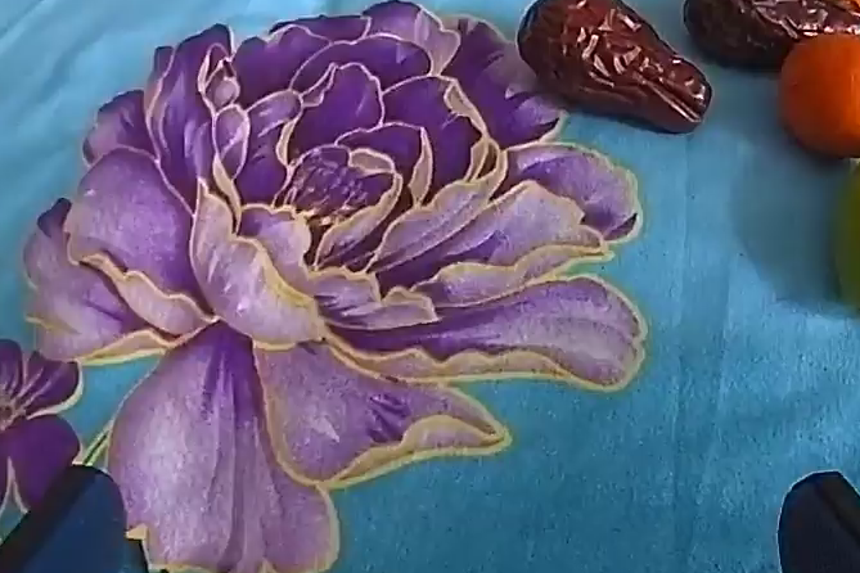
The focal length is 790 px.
Q: Seen from the camera, does reaching the wrinkled dark date at pixel <750, 10> from its right put the hand between the wrinkled brown date at pixel <593, 45> and the wrinkled dark date at pixel <750, 10>?
A: no
Q: If the wrinkled brown date at pixel <593, 45> were pushed straight toward the wrinkled dark date at pixel <750, 10>, which way would it move from the camera's view, left or right?
A: right
